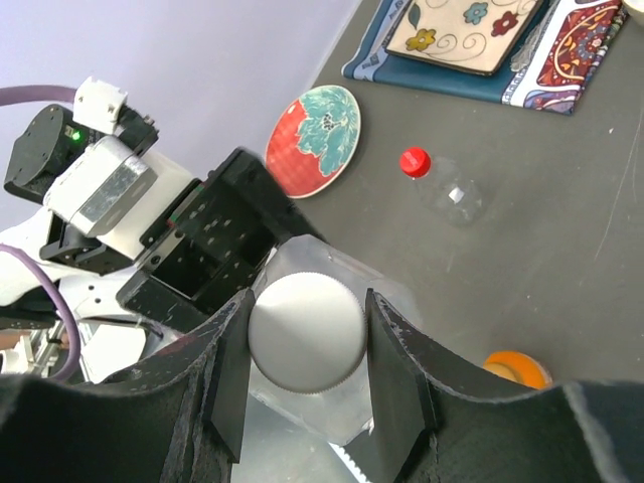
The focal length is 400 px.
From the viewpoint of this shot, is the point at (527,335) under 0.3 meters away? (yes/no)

no

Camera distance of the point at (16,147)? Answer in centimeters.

24.8 centimeters

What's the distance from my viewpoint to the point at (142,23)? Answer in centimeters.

61.9 centimeters

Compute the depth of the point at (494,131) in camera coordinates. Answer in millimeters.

530 millimeters

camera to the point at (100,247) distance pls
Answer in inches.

12.3 inches

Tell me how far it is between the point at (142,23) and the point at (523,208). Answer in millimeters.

630 millimeters

